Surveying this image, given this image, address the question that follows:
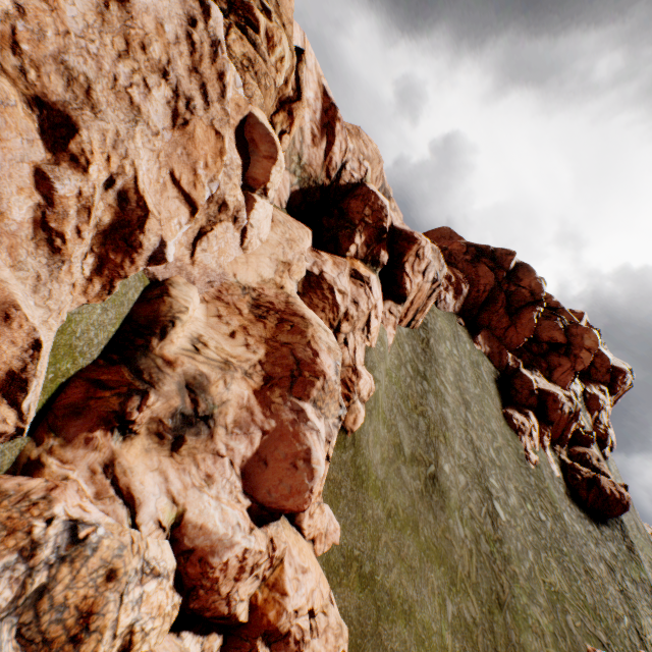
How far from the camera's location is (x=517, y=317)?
4203cm

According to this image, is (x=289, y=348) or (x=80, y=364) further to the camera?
(x=289, y=348)

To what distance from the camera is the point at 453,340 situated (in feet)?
110

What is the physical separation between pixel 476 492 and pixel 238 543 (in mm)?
21536

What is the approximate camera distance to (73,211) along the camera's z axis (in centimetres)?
543

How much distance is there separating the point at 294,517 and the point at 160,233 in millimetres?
9367

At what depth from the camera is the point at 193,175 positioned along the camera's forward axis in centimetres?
691

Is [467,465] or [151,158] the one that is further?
[467,465]

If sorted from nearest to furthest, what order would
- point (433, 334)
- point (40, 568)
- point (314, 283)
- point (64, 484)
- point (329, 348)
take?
point (40, 568), point (64, 484), point (329, 348), point (314, 283), point (433, 334)

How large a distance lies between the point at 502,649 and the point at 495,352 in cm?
2961

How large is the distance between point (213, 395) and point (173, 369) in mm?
1276

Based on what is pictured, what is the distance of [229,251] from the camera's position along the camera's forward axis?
36.6 ft

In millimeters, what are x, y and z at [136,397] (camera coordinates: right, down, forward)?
(-3861, 1460, 6625)

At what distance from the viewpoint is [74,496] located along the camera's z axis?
568cm

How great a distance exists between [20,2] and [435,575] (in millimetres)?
23061

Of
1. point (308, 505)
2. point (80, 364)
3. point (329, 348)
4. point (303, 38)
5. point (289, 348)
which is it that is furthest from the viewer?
point (303, 38)

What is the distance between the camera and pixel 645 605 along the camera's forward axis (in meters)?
30.3

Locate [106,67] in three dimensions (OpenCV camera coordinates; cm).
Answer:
(-354, -417, 526)

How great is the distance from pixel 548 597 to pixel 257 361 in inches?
1127

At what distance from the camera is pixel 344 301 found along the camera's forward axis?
1587 centimetres

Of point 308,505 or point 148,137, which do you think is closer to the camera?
point 148,137

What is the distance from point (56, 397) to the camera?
20.8ft

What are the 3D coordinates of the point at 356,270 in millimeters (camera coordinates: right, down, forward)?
(1707, -3153, 18516)
